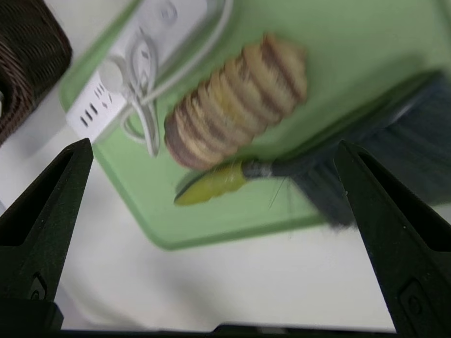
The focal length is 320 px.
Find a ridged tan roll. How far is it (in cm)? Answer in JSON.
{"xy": [252, 92], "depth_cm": 23.7}
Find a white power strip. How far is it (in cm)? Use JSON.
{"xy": [176, 9], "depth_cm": 25.1}
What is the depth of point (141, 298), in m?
0.565
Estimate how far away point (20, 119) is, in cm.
33.4
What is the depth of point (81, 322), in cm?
76.0
